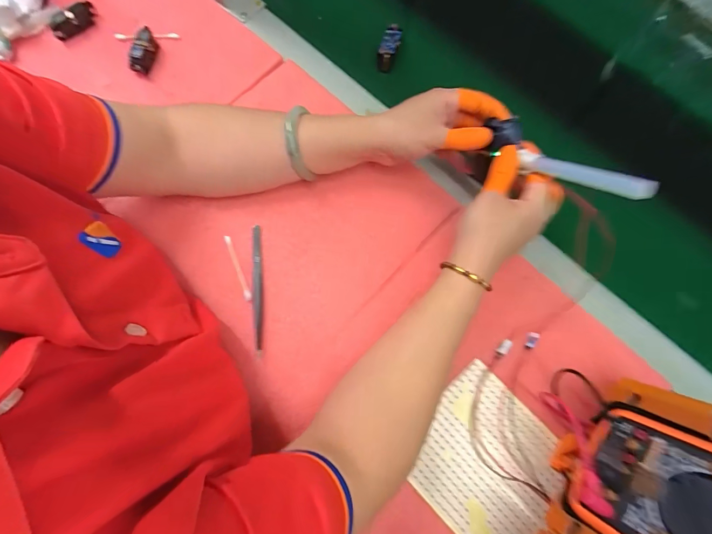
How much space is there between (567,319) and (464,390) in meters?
0.120

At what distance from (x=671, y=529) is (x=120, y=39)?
2.185 ft

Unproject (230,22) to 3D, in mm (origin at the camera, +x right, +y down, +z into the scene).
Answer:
(-153, -299, 416)

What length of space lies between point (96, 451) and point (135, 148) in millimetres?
254

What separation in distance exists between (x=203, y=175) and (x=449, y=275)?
0.246 metres

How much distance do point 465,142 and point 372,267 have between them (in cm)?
14.8

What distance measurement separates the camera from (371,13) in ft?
1.534

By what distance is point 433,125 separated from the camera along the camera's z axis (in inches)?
12.42

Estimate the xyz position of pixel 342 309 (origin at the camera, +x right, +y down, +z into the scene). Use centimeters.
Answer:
(-1.4, 4.3, 34.5)

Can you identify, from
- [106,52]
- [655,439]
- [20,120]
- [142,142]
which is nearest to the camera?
[20,120]

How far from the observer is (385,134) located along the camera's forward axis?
1.054 ft

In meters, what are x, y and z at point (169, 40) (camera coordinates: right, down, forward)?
(-0.223, -0.269, 0.406)

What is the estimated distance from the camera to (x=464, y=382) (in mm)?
329

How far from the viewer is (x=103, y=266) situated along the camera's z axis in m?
0.234

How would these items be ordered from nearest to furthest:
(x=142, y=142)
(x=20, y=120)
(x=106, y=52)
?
(x=20, y=120)
(x=142, y=142)
(x=106, y=52)

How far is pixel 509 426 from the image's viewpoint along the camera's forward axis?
320 mm

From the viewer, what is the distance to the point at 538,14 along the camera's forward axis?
0.442 metres

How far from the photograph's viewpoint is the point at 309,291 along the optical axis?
34.9cm

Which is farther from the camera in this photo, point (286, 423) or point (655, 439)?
point (286, 423)

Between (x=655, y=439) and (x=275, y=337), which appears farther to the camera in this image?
(x=275, y=337)

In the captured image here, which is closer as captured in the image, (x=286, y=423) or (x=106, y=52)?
(x=286, y=423)

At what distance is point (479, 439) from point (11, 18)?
0.675 m

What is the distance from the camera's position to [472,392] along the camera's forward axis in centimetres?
32.7
